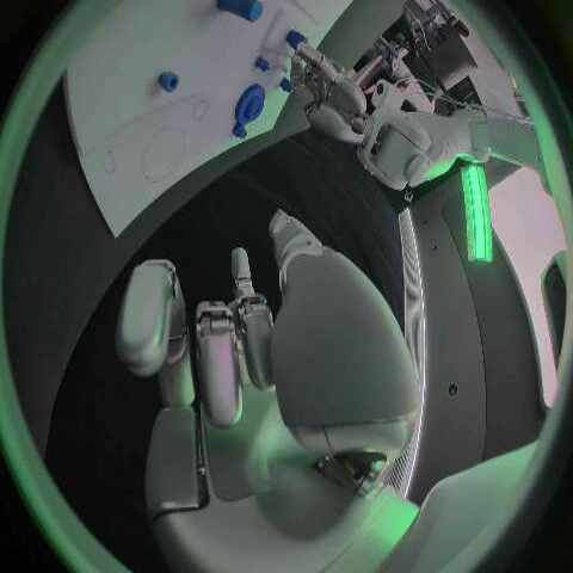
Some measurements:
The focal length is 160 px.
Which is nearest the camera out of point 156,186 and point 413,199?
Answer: Point 156,186
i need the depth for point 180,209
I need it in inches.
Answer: About 10.3in
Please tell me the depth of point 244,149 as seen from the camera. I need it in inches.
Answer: About 13.0in
